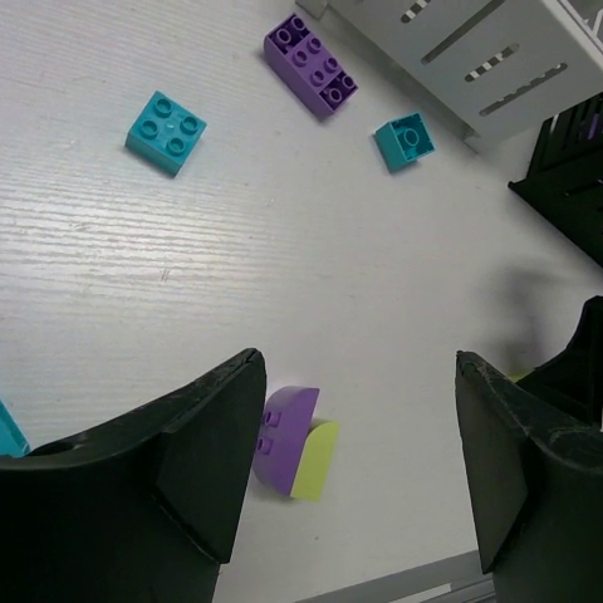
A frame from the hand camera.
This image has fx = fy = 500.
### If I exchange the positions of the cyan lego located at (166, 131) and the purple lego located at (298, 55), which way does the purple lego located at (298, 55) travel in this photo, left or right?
left

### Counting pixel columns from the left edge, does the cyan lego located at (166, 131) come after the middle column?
no

